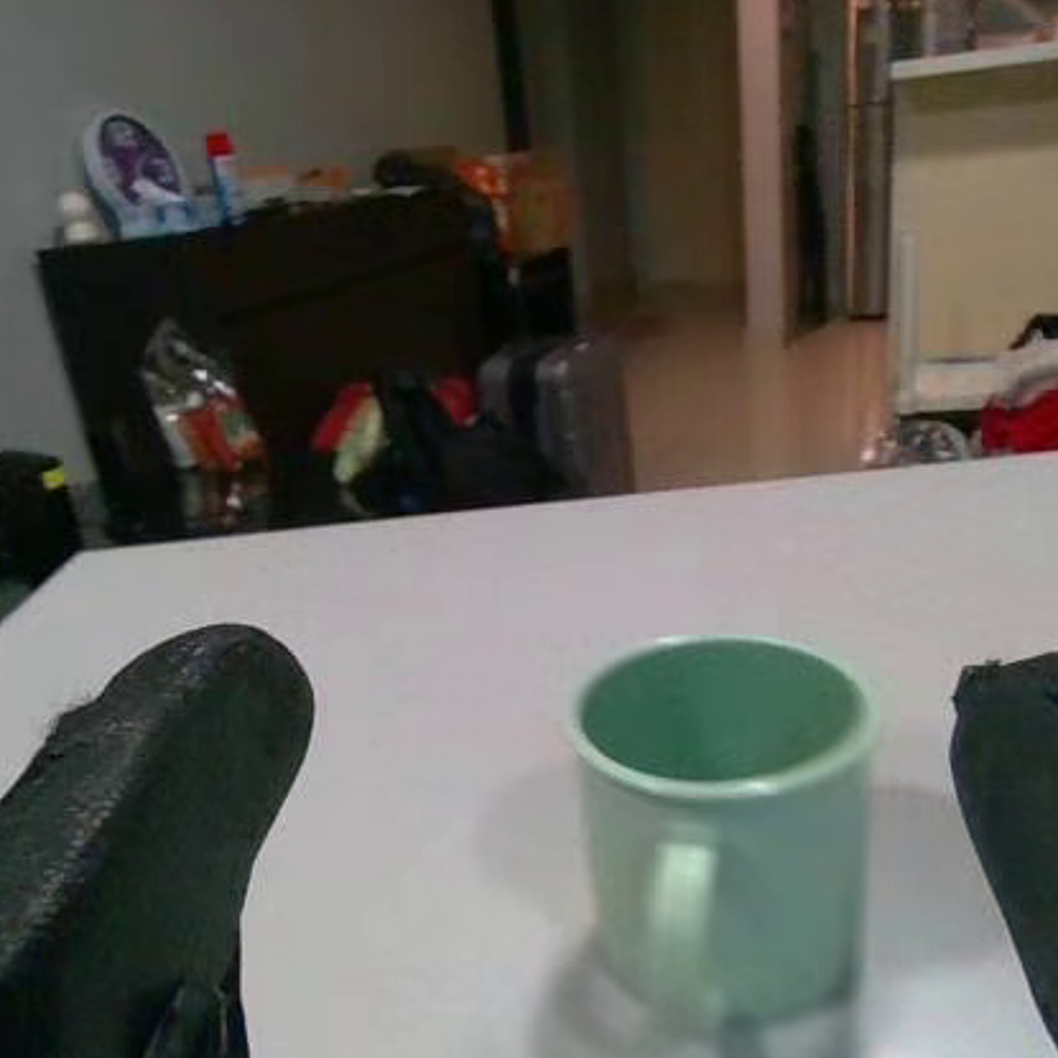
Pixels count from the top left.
[request] Jaw opening for the green mug?
[reply] approximately 7.3 centimeters
[request] Give an estimate of the overall length of the green mug.
[reply] approximately 10.7 centimeters
[request] In this picture, how far from the camera is the green mug?
[reply] approximately 23.9 centimeters
